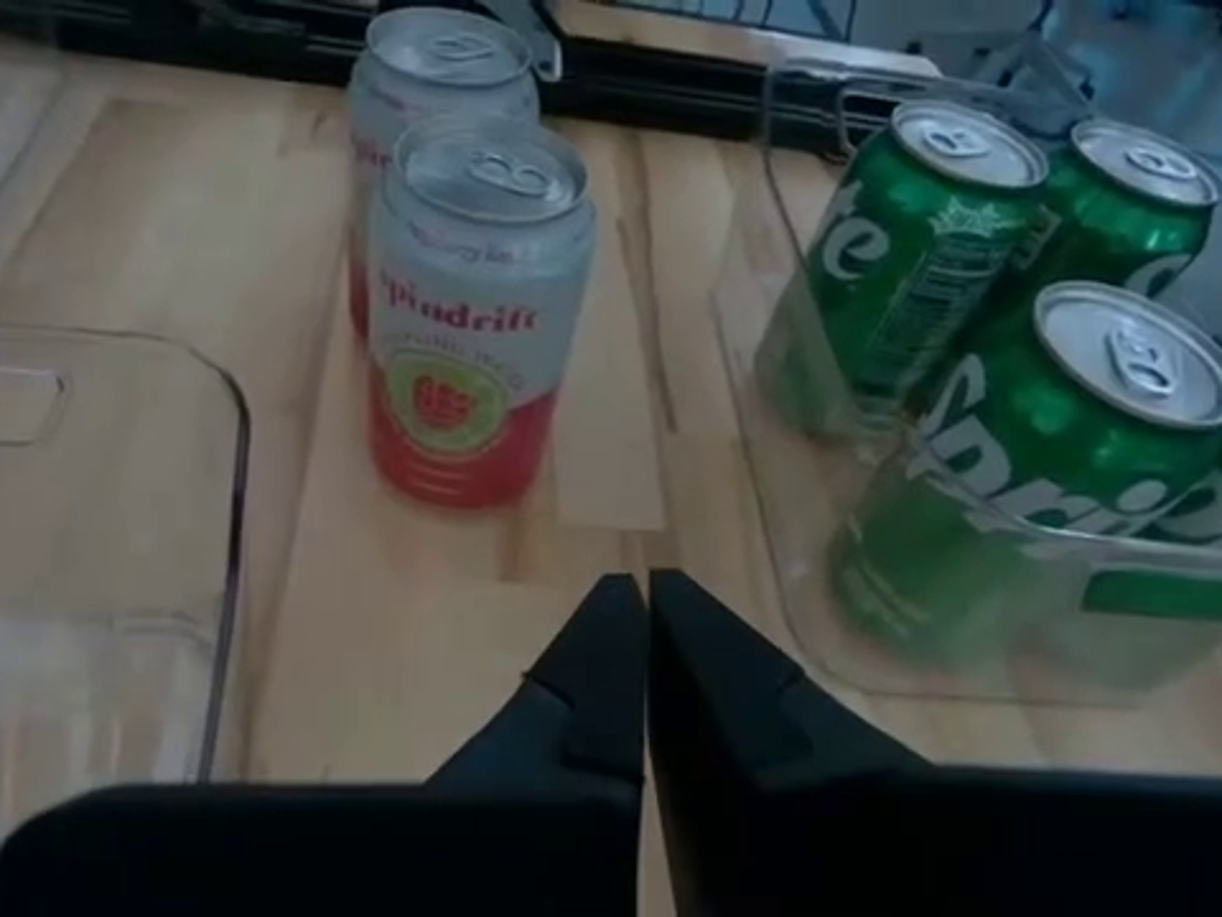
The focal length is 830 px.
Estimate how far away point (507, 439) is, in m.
0.273
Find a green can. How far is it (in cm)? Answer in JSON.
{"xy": [1080, 416], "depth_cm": 20.5}
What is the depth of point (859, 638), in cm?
29.3
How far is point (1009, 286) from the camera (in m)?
0.311
